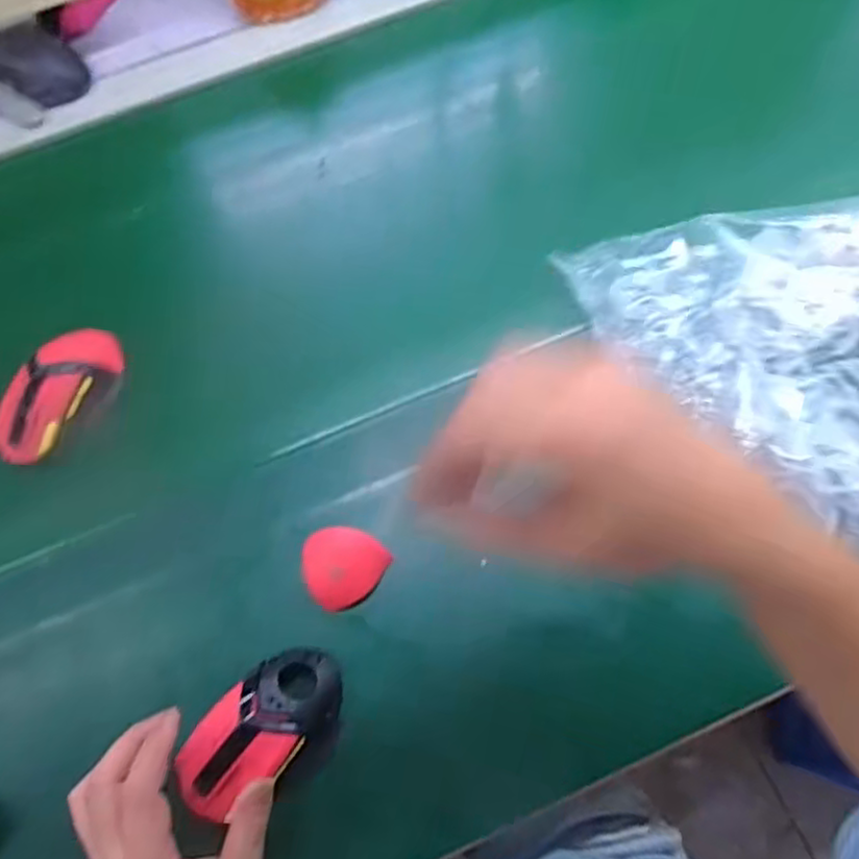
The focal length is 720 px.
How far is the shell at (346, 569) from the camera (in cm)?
51.1
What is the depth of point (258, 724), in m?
0.455
